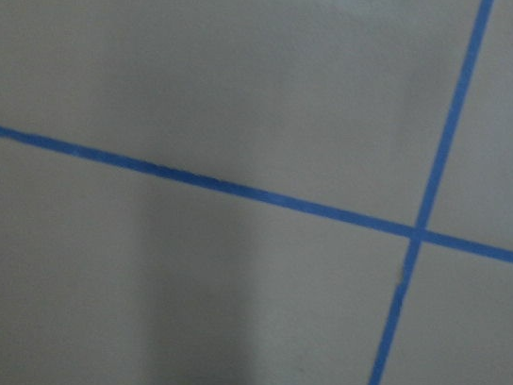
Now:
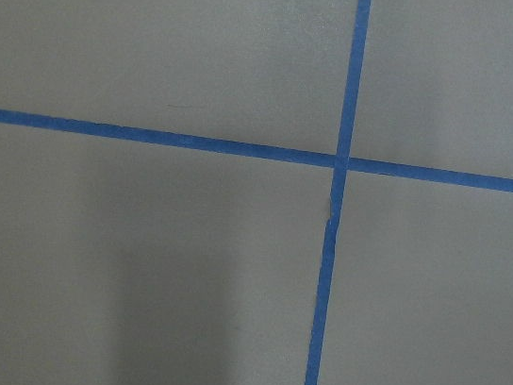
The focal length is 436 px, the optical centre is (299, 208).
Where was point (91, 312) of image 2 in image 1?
[110, 297]
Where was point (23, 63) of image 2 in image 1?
[59, 41]
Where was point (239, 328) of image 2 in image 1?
[253, 327]
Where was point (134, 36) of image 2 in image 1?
[175, 23]
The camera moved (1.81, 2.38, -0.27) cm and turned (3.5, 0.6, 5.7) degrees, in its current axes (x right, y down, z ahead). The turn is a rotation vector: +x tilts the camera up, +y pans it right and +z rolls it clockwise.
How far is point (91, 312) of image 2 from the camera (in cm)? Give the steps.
Same point in image 1: (110, 297)
Lens distortion: small
Corrected for the turn = (110, 297) rotated by (-3.5, -0.6, -5.7) degrees = (113, 345)
Shift in y = 345 − 312 = 33 px
Pixels from centre = 345 − 208 = 137 px
Depth = (focal length × move down − pixels from centre × move ahead) ÷ shift = (436 × 2.38 − 137 × (-0.27)) ÷ 33 = (1037.68 − (-36.99)) ÷ 33 = 1074.67 ÷ 33 = 32.6 cm
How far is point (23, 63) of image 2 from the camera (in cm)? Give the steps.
Same point in image 1: (59, 41)
Lens distortion: small
Corrected for the turn = (59, 41) rotated by (-3.5, -0.6, -5.7) degrees = (44, 94)
Shift in y = 94 − 63 = 31 px
Pixels from centre = 94 − 208 = -114 px
Depth = (focal length × move down − pixels from centre × move ahead) ÷ shift = (436 × 2.38 − (-114) × (-0.27)) ÷ 31 = (1037.68 − 30.78) ÷ 31 = 1006.9 ÷ 31 = 32.5 cm
